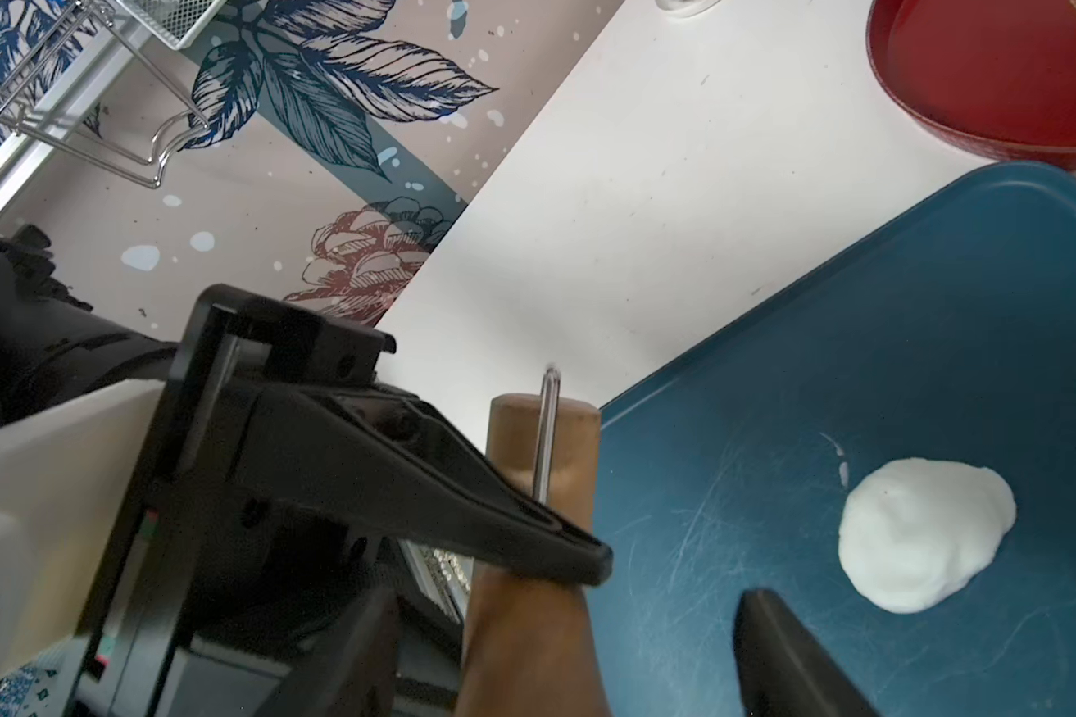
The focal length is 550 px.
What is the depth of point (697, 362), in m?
0.395
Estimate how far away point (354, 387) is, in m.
0.161
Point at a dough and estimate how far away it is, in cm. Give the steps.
Location: (924, 534)
Endpoints: (848, 576), (1000, 475)
Apparent size = √((1000 − 848)² + (576 − 475)²) = 182 px
Actual size ≈ 8.2 cm
Distance = focal length × actual size ÷ apparent size = 550 × 8.2 ÷ 182 = 24.8 cm
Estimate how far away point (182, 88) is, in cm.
58.4
